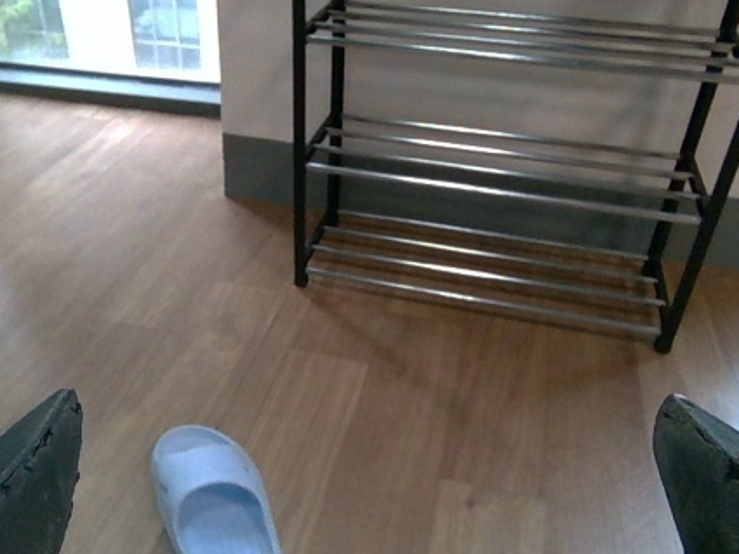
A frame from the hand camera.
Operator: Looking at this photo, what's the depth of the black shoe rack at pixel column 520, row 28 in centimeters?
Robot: About 97.2 centimetres
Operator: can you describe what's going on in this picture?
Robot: a gripper's two dark fingers reach in from the left and right edges over a wood-look floor, with a pale slipper lying near the bottom. behind it, an empty rack with black legs and shiny metal bars stands near a white and grey wall. there's a bright window in the top left.
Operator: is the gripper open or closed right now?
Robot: open
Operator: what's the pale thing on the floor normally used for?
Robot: wearing on your foot
